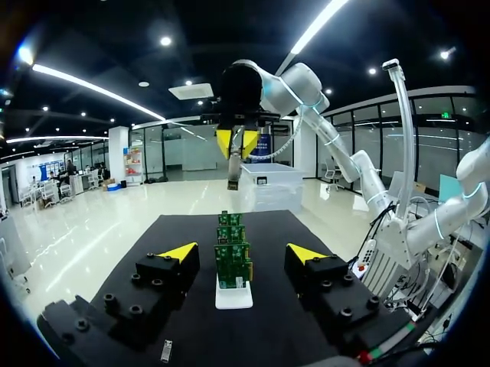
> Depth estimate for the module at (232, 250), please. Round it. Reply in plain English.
The module at (232, 250) is at a depth of 27cm.
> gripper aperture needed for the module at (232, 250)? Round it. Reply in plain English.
The module at (232, 250) is roughly 6cm across.
